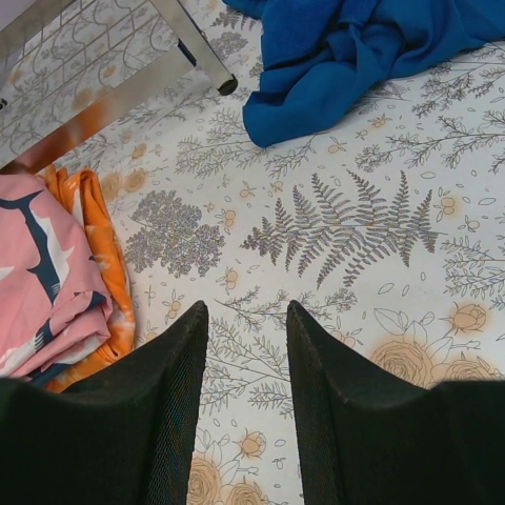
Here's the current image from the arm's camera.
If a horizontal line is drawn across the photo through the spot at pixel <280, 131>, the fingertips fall below it.
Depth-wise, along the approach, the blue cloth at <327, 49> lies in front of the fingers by 11 inches.
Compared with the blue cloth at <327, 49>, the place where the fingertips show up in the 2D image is lower.
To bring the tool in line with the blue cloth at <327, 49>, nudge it right.
